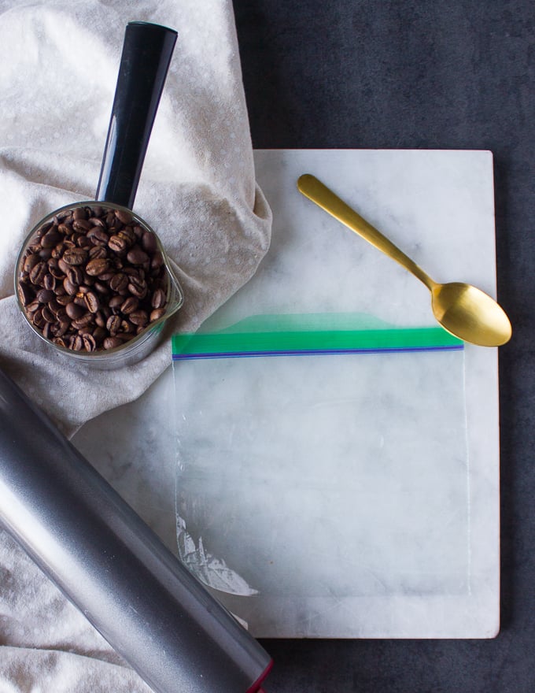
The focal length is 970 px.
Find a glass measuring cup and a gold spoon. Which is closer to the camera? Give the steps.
Glass measuring cup: pixel (107, 235), depth ≈ 51.4 cm
Gold spoon: pixel (445, 298), depth ≈ 60.1 cm
Depths: 51.4 < 60.1
Closer to the camera: glass measuring cup
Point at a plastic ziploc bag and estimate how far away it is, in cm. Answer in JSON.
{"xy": [322, 458], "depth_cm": 59.4}
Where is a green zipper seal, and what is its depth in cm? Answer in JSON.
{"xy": [309, 338], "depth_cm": 60.1}
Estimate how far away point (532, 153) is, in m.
0.638
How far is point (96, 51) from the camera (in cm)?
57.9
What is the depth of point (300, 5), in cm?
64.2
